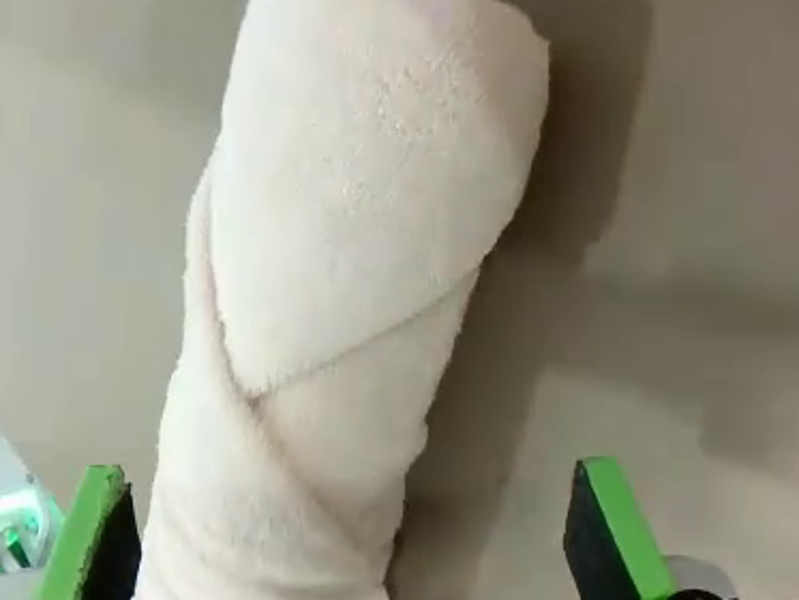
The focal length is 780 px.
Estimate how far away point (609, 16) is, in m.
0.181
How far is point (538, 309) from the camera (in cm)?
19.7
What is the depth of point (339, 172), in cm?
15.8
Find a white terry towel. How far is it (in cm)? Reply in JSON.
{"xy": [363, 185], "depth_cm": 15.7}
